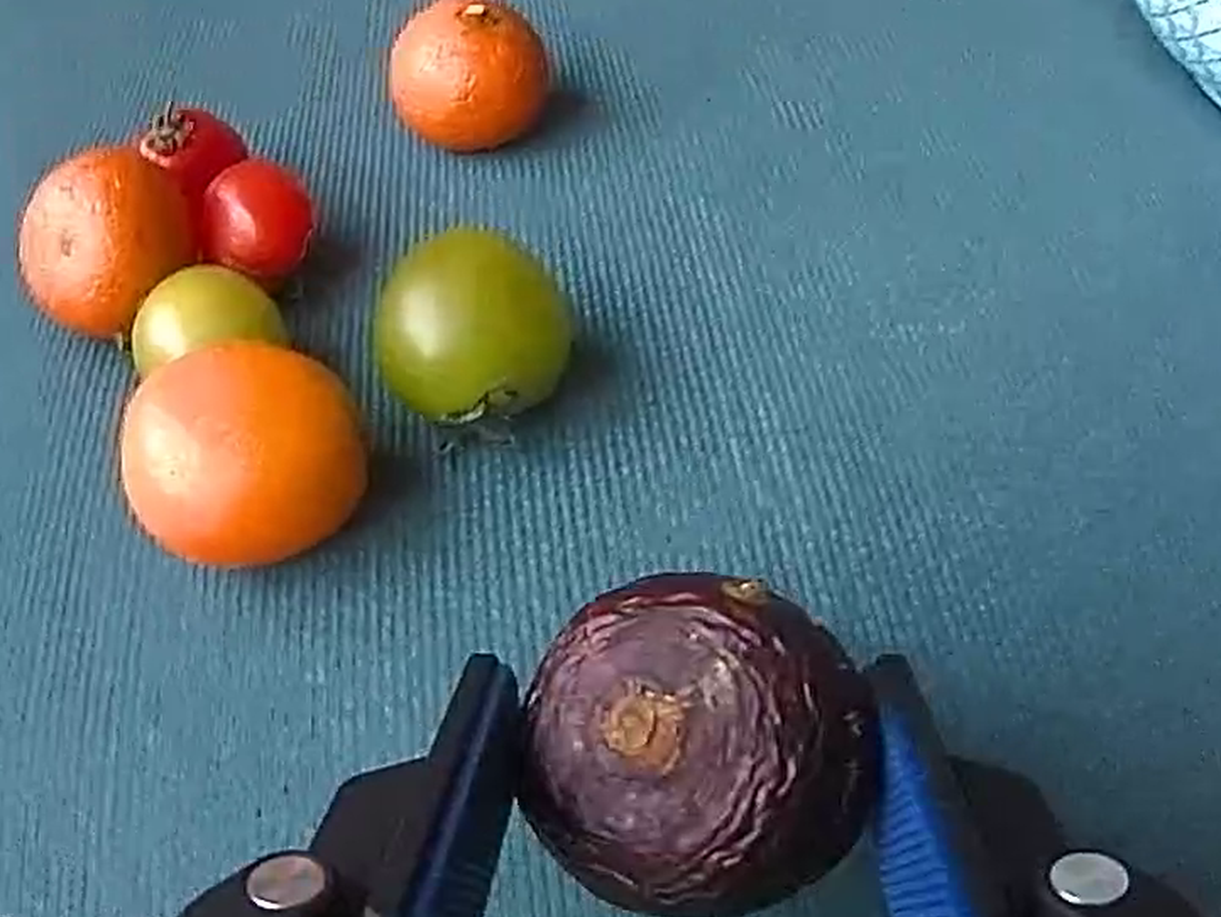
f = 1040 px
**If the camera focused exactly on the wrinkled dark purple fruit located at [704, 733], would the oval orange fruit located at [469, 68] be blurred because it lies behind the focus or in front of the focus?
1) in front of the focus 2) behind the focus**
2

**If the photo is revealed on screen with a downward wipe, which of the wrinkled dark purple fruit located at [704, 733] or the oval orange fruit located at [469, 68] shows up first?
1) the oval orange fruit 2) the wrinkled dark purple fruit**
1

**Taking image rows numbered from the top, is the row of the wrinkled dark purple fruit located at [704, 733] minus the row of the oval orange fruit located at [469, 68] positive or negative?
1) negative 2) positive**
2

**Of the statements the wrinkled dark purple fruit located at [704, 733] is nearer or the oval orange fruit located at [469, 68] is nearer, regarding closeness to the lens, which one holds?
1) the wrinkled dark purple fruit is nearer 2) the oval orange fruit is nearer**
1

